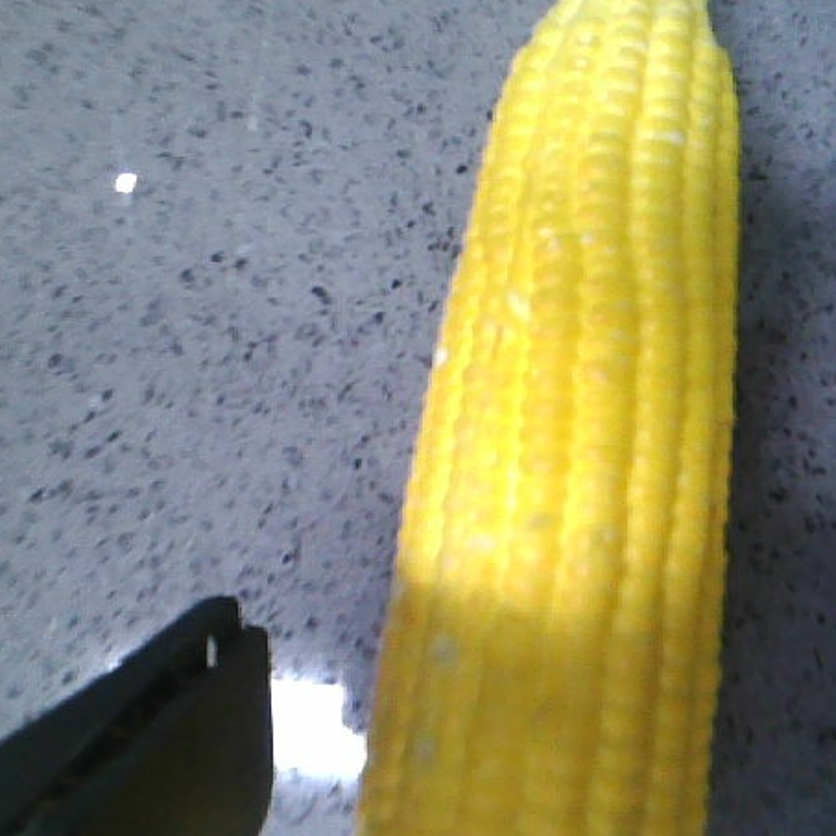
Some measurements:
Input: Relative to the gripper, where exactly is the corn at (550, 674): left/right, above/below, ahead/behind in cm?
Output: 0.2 to the left, 0.0 down, 0.3 back
